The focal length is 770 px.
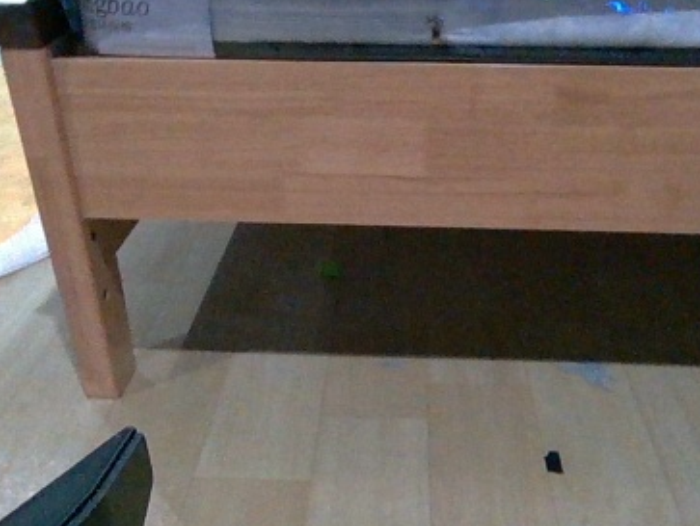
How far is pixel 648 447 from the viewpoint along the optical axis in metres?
0.820

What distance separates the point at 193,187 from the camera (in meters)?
0.757

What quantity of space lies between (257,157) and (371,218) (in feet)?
0.402

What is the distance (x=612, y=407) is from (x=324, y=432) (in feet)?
1.109

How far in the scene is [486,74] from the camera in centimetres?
69.3

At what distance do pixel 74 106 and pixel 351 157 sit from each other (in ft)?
0.866

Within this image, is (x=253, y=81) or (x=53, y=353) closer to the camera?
(x=253, y=81)

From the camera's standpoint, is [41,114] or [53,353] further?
[53,353]

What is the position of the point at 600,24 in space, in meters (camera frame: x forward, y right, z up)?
(0.675, 0.220, 0.209)

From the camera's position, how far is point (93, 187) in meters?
0.770

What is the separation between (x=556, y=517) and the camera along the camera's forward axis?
730 millimetres

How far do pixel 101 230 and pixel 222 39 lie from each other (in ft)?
0.810

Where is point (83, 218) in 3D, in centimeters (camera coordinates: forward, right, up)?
(78.1, -26.4, 4.3)

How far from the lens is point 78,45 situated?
745 millimetres

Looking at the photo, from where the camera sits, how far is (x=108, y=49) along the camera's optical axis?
0.728 meters

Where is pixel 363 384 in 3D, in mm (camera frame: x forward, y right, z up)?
(925, 17, -147)

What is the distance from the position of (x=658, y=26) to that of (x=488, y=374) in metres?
0.451

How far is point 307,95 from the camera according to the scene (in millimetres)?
712

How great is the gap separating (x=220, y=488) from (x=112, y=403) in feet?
0.663

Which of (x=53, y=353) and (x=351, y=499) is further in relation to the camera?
(x=53, y=353)

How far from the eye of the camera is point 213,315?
1.065m
